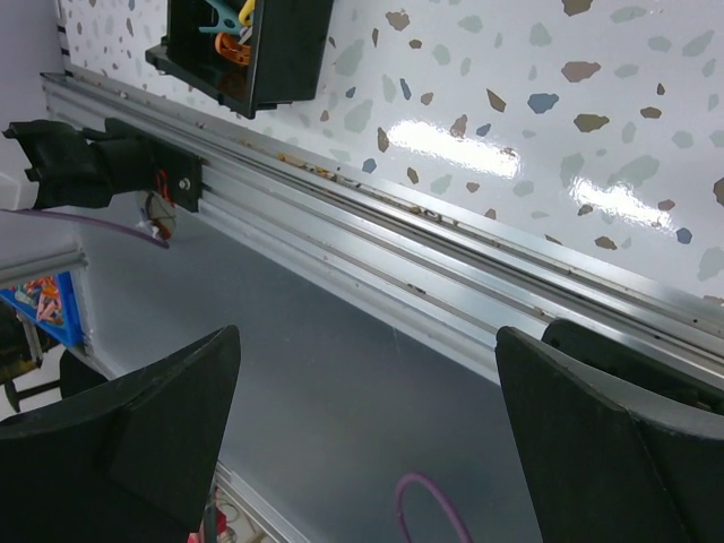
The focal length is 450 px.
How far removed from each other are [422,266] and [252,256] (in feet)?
0.73

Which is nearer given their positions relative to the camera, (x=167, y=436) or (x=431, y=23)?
(x=167, y=436)

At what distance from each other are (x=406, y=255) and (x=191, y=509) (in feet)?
0.96

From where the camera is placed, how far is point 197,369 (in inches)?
4.38

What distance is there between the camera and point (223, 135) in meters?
0.48

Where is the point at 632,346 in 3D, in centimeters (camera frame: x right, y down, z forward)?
(17.4, 4.5, 29.3)

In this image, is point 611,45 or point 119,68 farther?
point 119,68

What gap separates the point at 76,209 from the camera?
2.498 ft

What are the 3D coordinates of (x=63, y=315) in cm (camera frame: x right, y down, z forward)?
(-64.6, 7.7, 92.5)

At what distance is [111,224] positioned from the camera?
0.62m

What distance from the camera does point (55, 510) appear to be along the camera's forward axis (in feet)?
0.21

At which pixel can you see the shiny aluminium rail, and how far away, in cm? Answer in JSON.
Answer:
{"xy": [453, 283], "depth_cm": 36.1}

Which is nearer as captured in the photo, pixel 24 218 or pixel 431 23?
pixel 431 23

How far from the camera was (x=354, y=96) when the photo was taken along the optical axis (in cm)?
36.2

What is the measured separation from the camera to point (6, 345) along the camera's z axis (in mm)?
1323

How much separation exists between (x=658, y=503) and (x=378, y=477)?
1.558ft

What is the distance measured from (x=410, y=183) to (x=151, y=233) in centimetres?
44.1

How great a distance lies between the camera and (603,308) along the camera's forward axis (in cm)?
30.2
